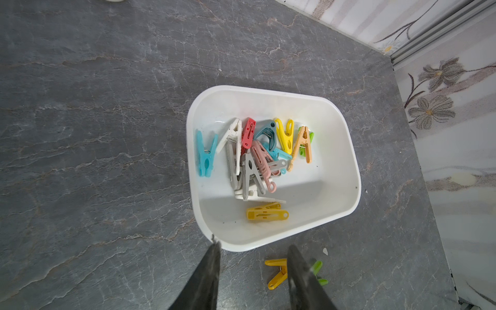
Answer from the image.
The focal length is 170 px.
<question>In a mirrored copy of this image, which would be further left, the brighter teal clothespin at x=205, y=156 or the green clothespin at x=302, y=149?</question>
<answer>the green clothespin</answer>
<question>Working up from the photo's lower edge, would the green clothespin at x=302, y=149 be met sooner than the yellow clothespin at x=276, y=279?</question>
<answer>no</answer>
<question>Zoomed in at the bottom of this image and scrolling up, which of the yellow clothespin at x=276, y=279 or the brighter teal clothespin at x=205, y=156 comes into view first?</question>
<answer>the yellow clothespin</answer>
